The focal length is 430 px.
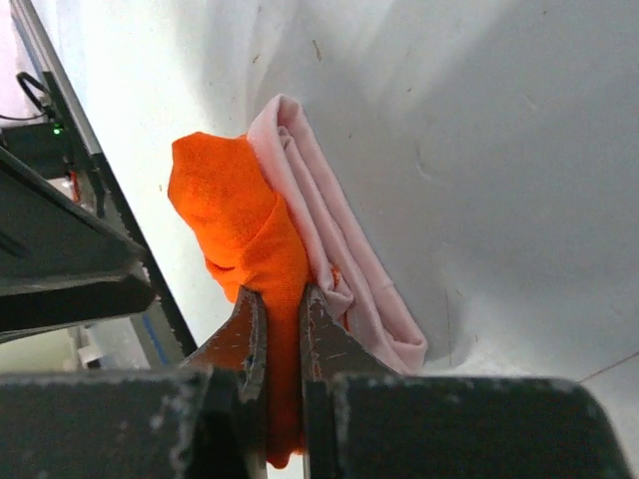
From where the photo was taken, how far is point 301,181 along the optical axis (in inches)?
5.74

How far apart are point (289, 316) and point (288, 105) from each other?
0.08 meters

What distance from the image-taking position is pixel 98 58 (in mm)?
327

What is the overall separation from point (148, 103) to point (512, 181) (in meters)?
0.24

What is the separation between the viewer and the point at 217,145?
138 mm

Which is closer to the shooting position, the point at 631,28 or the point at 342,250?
the point at 631,28

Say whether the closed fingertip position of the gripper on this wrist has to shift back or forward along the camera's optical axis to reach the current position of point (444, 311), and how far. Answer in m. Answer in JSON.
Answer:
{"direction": "back", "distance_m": 0.020}

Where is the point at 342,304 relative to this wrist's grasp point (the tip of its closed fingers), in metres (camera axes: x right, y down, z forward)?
(0.018, 0.002, -0.018)

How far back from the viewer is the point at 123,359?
0.55 metres

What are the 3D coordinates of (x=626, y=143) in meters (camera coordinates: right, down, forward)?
(0.058, -0.018, 0.085)

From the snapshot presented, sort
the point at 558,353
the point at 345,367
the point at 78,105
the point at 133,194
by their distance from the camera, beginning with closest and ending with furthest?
the point at 345,367 < the point at 558,353 < the point at 133,194 < the point at 78,105

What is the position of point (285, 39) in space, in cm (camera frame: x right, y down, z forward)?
(-1.2, -7.1, 15.2)

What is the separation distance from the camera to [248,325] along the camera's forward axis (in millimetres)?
100

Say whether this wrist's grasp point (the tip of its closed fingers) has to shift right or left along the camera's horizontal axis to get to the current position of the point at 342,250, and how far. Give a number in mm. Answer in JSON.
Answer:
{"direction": "right", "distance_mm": 18}

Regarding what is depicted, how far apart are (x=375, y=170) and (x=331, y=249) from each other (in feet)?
0.09

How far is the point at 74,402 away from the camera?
0.03 m

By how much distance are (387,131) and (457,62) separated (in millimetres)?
28

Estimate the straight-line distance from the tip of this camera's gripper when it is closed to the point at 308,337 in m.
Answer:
0.06

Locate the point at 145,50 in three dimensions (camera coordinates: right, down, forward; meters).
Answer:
(-0.105, -0.114, 0.251)

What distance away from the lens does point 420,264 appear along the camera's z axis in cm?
13.1

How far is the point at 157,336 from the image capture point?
1.271 ft

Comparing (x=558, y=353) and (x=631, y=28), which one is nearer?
(x=631, y=28)

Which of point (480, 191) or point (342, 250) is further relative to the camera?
point (342, 250)

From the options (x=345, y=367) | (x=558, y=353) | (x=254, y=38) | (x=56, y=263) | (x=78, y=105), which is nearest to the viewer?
(x=345, y=367)

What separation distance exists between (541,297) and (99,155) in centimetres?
41.4

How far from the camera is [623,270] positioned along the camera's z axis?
9.1 cm

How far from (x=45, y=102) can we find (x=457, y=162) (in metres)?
0.53
